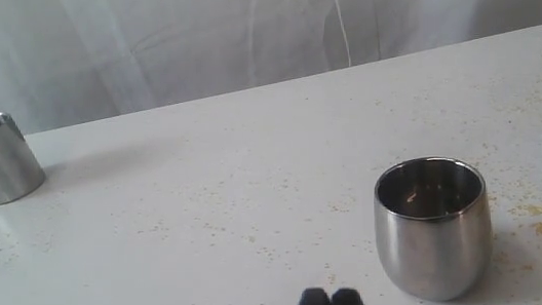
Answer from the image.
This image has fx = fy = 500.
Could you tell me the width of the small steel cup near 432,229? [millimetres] 69 mm
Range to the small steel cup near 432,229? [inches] 11.1 in
